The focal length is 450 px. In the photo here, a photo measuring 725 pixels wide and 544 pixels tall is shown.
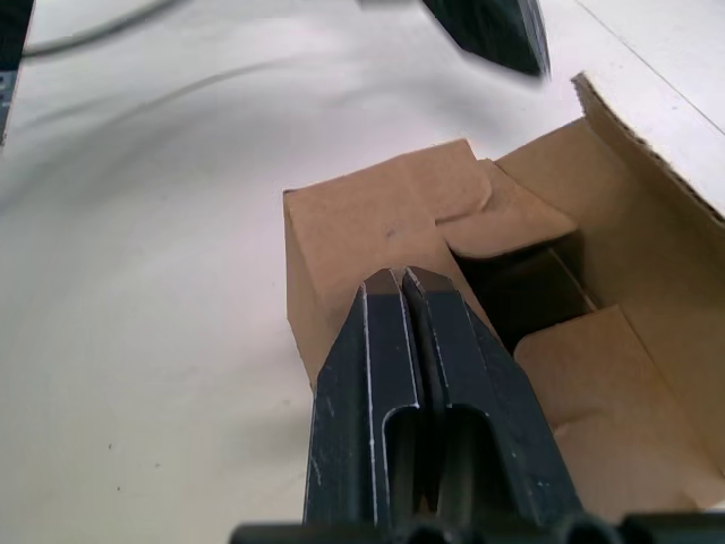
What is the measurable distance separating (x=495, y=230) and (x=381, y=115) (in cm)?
14.5

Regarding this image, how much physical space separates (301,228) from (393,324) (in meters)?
0.054

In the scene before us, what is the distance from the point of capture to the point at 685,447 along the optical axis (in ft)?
0.285

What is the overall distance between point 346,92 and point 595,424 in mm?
213

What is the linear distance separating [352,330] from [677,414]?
0.071 m

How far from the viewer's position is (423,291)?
0.260ft

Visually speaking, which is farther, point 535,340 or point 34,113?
point 34,113

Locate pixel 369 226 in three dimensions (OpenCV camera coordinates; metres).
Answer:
(0.002, -0.011, 0.115)

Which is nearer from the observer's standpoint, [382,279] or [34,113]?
[382,279]

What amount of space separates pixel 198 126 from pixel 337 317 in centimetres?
17.9

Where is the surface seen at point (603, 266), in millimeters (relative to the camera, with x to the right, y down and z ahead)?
(57, -1, 105)

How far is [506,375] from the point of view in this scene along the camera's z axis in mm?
65

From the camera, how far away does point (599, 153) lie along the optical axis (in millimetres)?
106

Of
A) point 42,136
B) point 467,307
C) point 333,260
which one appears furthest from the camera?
point 42,136

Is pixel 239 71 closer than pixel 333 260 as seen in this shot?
No

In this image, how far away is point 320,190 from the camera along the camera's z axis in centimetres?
12.4

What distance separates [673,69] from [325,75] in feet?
0.766

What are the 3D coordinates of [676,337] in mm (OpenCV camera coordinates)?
(65, 14, 91)

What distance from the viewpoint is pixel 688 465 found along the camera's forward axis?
0.281 feet

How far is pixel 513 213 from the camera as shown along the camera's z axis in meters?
0.118

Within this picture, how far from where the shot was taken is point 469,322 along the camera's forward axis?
74mm

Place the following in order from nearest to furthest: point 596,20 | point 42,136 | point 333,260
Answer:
point 333,260 < point 42,136 < point 596,20

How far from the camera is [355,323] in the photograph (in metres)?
0.072
